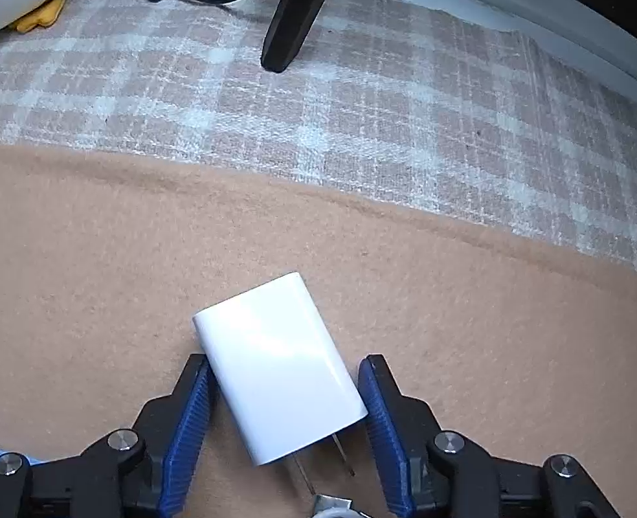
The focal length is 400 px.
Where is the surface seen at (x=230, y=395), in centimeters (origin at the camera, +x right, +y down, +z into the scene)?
(-2.3, 3.7, 10.2)

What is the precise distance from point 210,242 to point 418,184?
0.086 meters

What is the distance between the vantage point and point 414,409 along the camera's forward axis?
0.092m

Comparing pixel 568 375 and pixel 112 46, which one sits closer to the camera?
pixel 568 375

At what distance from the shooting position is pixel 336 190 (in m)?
0.150

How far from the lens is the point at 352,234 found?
0.145 m

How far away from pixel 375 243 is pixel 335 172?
33mm

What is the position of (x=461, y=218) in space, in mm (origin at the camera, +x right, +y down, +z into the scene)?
(59, -16, 156)

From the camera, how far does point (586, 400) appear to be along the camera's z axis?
0.136 m

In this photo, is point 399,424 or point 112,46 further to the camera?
point 112,46

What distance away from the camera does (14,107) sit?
0.483ft

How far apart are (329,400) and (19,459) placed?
0.079 meters

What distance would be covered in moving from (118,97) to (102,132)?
0.067 feet

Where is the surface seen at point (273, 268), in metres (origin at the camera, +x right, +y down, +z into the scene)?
(-0.015, 0.003, 0.137)

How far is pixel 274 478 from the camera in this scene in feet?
0.376

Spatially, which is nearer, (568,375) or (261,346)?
(261,346)

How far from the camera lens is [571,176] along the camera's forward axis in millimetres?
176

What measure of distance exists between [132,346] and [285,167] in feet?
0.288

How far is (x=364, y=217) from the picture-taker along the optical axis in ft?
0.485

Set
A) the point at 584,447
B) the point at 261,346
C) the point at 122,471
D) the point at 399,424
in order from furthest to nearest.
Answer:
1. the point at 584,447
2. the point at 261,346
3. the point at 399,424
4. the point at 122,471

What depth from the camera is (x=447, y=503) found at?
0.212ft

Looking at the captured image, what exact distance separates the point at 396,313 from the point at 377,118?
8.5 centimetres

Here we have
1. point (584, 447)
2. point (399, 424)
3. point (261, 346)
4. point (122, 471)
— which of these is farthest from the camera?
point (584, 447)
